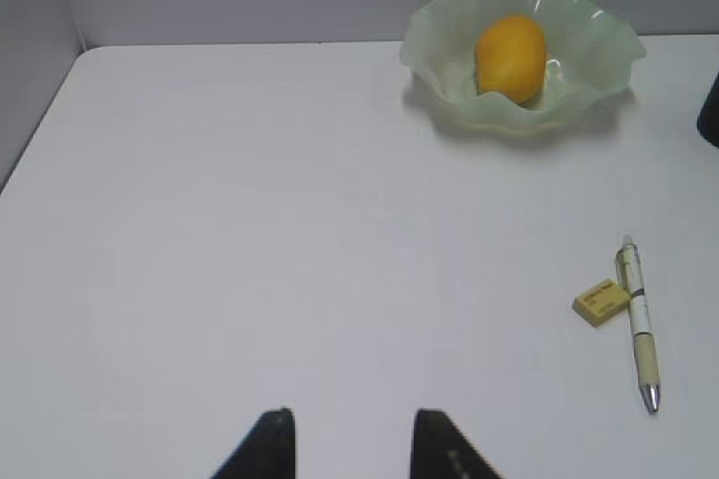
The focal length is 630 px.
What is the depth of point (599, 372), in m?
0.402
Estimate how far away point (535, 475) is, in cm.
35.9
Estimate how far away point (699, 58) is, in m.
0.639
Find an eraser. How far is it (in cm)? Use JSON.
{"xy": [599, 303], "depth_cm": 42.6}
